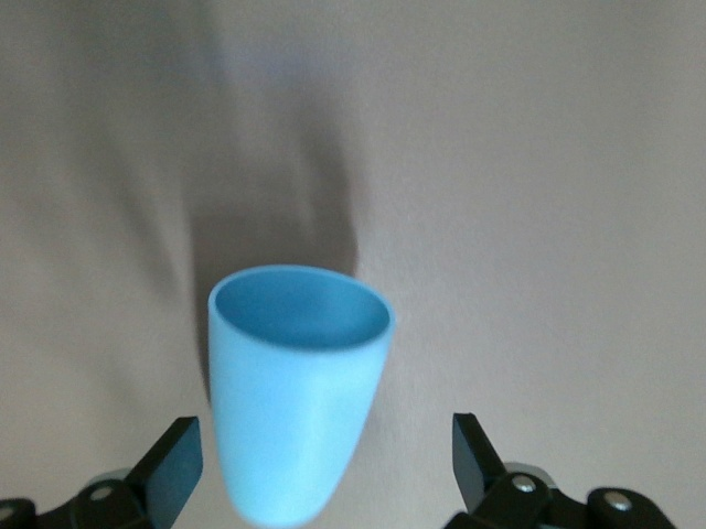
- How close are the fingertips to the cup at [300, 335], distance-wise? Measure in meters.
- About 0.050 meters straight-line.
